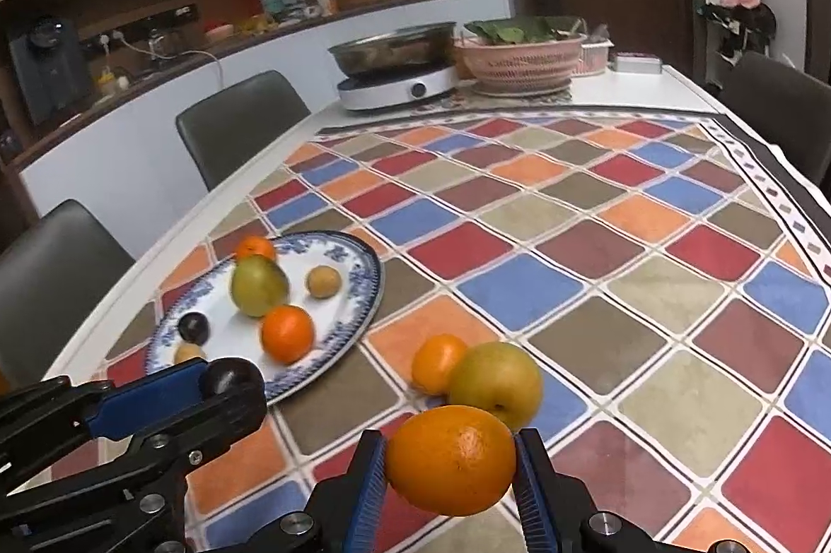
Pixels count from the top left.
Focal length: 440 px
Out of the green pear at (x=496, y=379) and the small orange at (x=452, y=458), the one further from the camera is the green pear.
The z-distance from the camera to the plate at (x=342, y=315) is 307 millimetres.
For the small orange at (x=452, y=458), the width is 34 millimetres.
